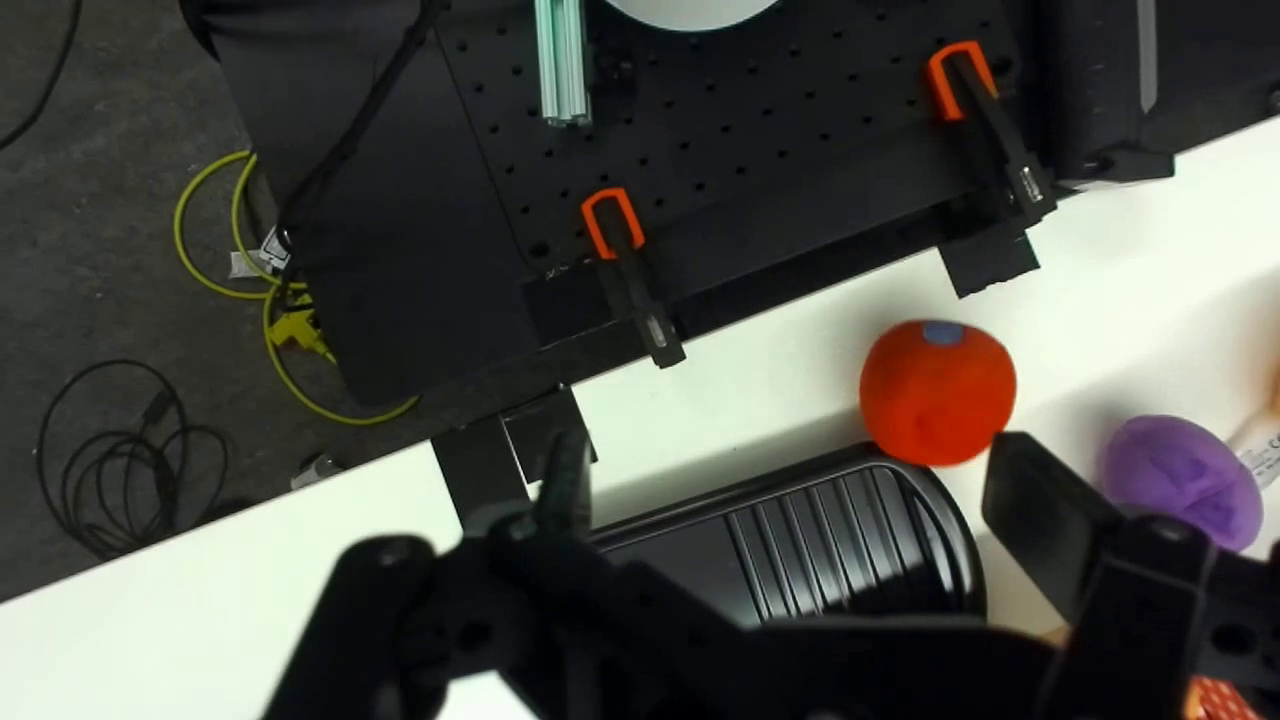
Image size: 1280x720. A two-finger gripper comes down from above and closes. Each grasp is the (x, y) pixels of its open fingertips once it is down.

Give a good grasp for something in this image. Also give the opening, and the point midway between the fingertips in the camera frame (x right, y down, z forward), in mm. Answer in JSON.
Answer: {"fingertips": [[886, 460], [969, 318]], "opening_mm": 90, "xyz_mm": [157, 16, 406]}

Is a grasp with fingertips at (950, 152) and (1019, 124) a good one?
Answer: Yes

